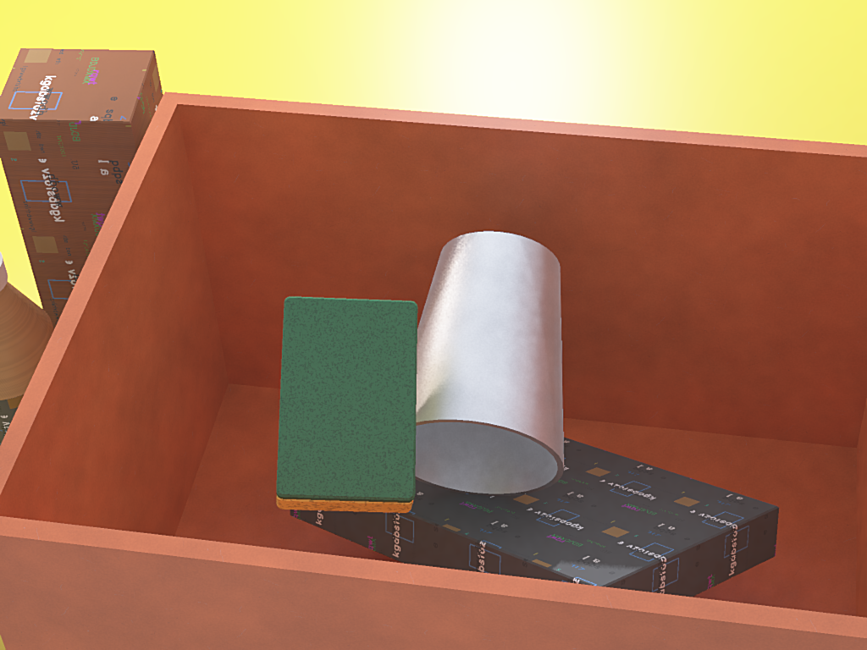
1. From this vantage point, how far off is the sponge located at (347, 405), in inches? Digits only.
30.9
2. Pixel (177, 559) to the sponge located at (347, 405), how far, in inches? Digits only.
4.8
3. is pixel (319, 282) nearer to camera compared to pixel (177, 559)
No
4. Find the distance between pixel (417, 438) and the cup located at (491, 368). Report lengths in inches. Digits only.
3.0
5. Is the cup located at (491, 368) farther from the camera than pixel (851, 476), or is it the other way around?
pixel (851, 476)
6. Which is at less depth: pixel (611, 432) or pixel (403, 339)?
pixel (403, 339)
